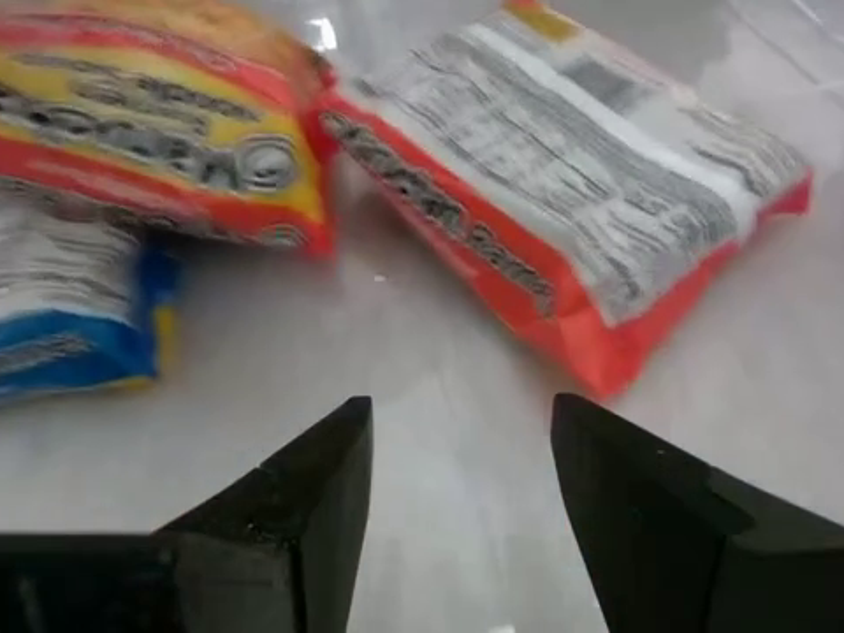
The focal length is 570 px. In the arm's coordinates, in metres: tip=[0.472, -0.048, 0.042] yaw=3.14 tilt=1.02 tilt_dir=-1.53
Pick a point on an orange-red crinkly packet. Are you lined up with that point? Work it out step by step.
Orange-red crinkly packet: pixel (584, 187)
Where the gripper would land if it went straight down: (458, 501)
Offset right in the image: about 0.041 m
Offset up in the image: about 0.079 m
Image right, in the arm's axes = (cos(yaw), sin(yaw)) = (cos(3.14), sin(3.14)) = (-1.000, 0.002)
Image up, in the arm's axes = (-sin(yaw), cos(yaw)) = (-0.002, -1.000)
Move = offset right * image right + offset up * image up = 0.041 * (-1.000, 0.002) + 0.079 * (-0.002, -1.000) = (-0.041, -0.079) m
Target = tip + move = (0.472, -0.048) + (-0.041, -0.079) = (0.431, -0.127) m
Distance to move = sqrt((-0.041)^2 + (-0.079)^2) = 0.089 m
Lined up (within 0.02 m)? 0.089 >= 0.02, so no
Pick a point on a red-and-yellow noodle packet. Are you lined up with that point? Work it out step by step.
Red-and-yellow noodle packet: pixel (118, 106)
Where the gripper would land if it went straight down: (458, 501)
Offset right in the image: about -0.091 m
Offset up in the image: about 0.094 m
Image right, in the arm's axes = (cos(yaw), sin(yaw)) = (cos(3.14), sin(3.14)) = (-1.000, 0.002)
Image up, in the arm's axes = (-sin(yaw), cos(yaw)) = (-0.002, -1.000)
Move = offset right * image right + offset up * image up = -0.091 * (-1.000, 0.002) + 0.094 * (-0.002, -1.000) = (0.091, -0.094) m
Target = tip + move = (0.472, -0.048) + (0.091, -0.094) = (0.563, -0.142) m
Distance to move = sqrt(0.091^2 + (-0.094)^2) = 0.131 m
Lined up (within 0.02 m)? 0.131 >= 0.02, so no
